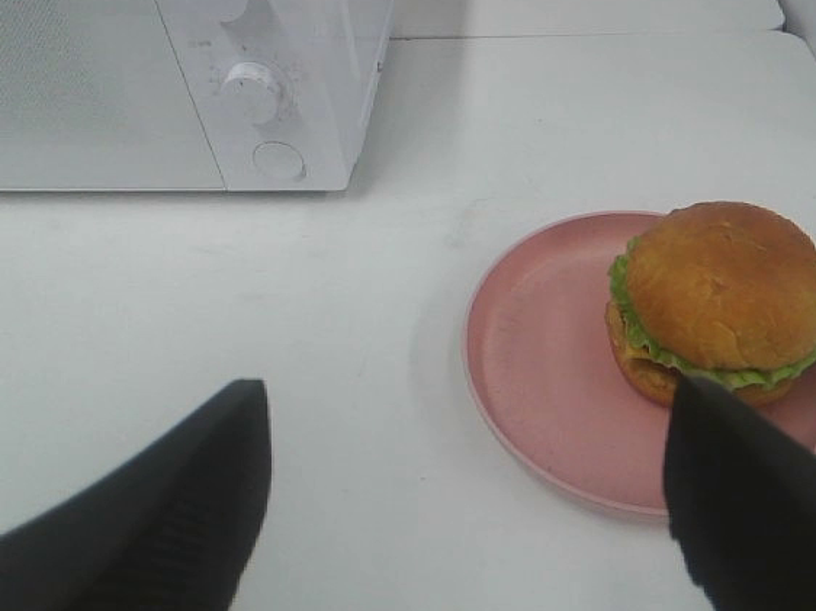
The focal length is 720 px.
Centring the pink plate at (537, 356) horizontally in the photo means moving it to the left.
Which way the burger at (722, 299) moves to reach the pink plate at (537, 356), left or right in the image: left.
